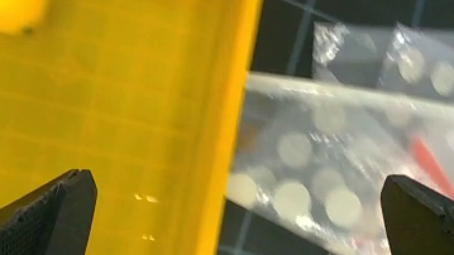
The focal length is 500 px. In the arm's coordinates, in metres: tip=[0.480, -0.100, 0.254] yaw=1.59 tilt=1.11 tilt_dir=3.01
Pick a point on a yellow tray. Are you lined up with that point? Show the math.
Yellow tray: pixel (134, 124)
Going straight down, the gripper lands at: (151, 215)
Error right in the picture ≈ -0.015 m
Error up in the picture ≈ 0.067 m
Picture right, in the arm's axes = (cos(yaw), sin(yaw)) = (cos(1.59), sin(1.59)) = (-0.019, 1.000)
Picture up, in the arm's axes = (-sin(yaw), cos(yaw)) = (-1.000, -0.019)
Move = error right × picture right + error up × picture up = -0.015 × (-0.019, 1.000) + 0.067 × (-1.000, -0.019) = (-0.067, -0.016) m
Target = tip + move = (0.480, -0.100) + (-0.067, -0.016) = (0.413, -0.116) m
Length of the move = √((-0.067)² + (-0.016)²) = 0.069 m
Lined up (within 0.02 m)? 0.069 ≥ 0.02, so no
